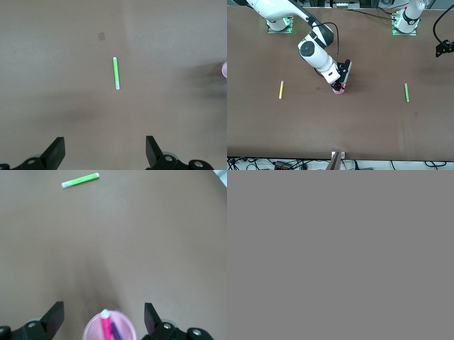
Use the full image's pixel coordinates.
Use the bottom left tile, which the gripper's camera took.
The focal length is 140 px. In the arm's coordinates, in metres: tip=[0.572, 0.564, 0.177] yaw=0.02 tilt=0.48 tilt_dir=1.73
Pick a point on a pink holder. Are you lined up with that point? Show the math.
Pink holder: at (127, 330)
Going straight down, the gripper lands at: (114, 305)
Offset right in the image ≈ 0.027 m
Offset up in the image ≈ -0.044 m
Image right, in the arm's axes = (cos(yaw), sin(yaw)) = (cos(0.02), sin(0.02)) = (1.000, 0.020)
Image up, in the arm's axes = (-sin(yaw), cos(yaw)) = (-0.020, 1.000)
Move = offset right * image right + offset up * image up = 0.027 * (1.000, 0.020) + (-0.044) * (-0.020, 1.000) = (0.028, -0.043) m
Goal = tip + move = (0.572, 0.564) + (0.028, -0.043) = (0.600, 0.521) m
Length of the move = sqrt(0.028^2 + (-0.043)^2) = 0.051 m
Lined up (within 0.02 m)? 0.051 >= 0.02, so no
